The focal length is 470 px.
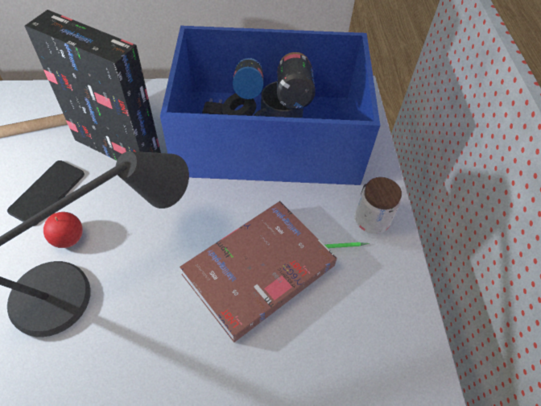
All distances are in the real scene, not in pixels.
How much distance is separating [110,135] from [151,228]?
0.648 ft

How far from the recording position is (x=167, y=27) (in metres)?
1.392

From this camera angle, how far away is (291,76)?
2.796 feet

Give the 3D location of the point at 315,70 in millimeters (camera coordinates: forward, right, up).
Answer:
(1025, 97, 290)

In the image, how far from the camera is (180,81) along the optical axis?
929mm

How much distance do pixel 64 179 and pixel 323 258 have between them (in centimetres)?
53.0

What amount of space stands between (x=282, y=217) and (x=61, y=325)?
1.356 feet

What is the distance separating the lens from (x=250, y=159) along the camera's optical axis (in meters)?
0.891

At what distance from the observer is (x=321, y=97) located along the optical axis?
1.087m

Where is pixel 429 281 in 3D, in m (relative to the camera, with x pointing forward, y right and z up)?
(0.832, 0.279, -0.138)

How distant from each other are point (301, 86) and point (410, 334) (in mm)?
471

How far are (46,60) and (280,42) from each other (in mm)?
451

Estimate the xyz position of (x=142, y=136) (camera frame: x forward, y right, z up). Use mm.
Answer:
(868, -239, 124)

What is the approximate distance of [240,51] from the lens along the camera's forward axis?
3.245ft

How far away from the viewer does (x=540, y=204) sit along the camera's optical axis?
2.249ft

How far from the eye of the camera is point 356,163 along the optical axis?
89.2 cm

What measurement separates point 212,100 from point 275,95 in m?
0.148

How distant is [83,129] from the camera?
3.042 ft
